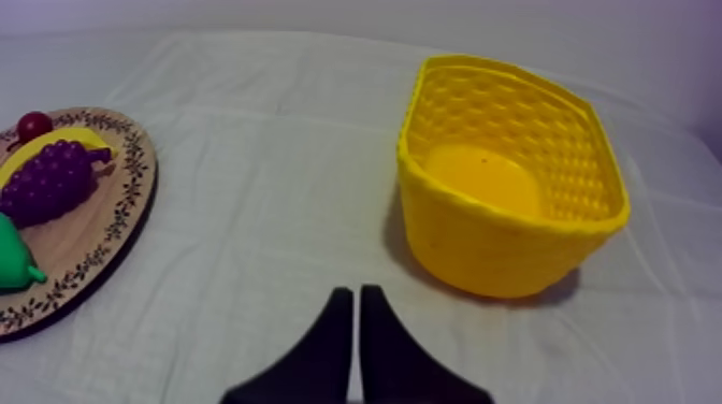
Along the camera's viewing axis, point column 550, row 178 is 16 inches out.
Out of point column 667, row 111 and point column 342, row 245, closest to the camera is point column 342, row 245.
The depth of point column 392, row 208 is 14 inches.
Point column 629, row 187 appears at a camera distance of 18 inches.
The camera sees point column 479, row 240 at a depth of 10 inches.
The distance from the camera to point column 630, row 82 is 24 inches.
